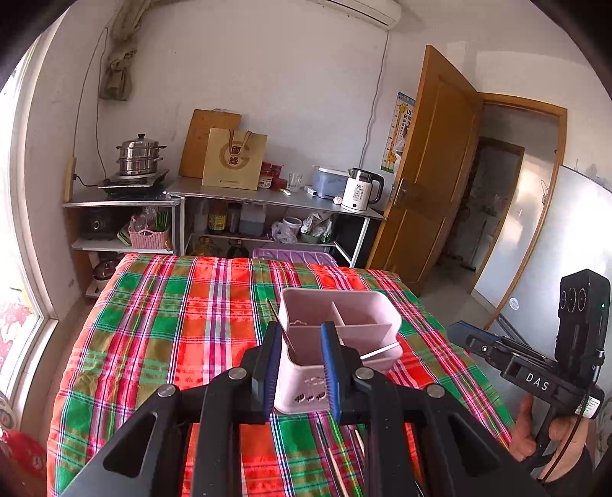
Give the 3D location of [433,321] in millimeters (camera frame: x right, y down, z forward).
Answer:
(329, 137, 522)

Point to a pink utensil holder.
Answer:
(343, 334)

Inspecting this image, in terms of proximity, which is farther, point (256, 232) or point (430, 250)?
point (430, 250)

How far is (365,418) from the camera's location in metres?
0.062

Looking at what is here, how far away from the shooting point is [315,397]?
266 mm

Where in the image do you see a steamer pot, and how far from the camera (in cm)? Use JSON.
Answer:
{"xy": [140, 155], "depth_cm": 88.1}

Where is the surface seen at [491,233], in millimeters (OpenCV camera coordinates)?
(3109, -575, 2944)

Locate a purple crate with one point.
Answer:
[295, 256]

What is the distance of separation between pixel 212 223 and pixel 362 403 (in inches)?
57.44

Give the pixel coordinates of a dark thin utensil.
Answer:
(283, 331)

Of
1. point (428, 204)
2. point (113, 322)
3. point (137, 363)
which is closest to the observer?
point (137, 363)

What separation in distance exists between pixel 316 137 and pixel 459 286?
8.429 ft

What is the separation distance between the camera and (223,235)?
1.413m

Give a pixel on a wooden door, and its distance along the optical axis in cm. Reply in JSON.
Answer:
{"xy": [428, 172], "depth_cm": 127.9}

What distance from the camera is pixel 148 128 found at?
104.1cm

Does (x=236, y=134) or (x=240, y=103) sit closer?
(x=236, y=134)

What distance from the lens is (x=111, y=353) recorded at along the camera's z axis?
24.9 centimetres

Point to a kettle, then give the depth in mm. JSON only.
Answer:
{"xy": [360, 191], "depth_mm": 1199}

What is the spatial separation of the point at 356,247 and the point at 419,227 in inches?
21.08

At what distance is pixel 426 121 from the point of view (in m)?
1.069

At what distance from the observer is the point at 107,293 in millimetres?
341

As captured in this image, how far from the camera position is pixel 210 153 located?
1.035m

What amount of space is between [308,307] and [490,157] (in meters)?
3.663
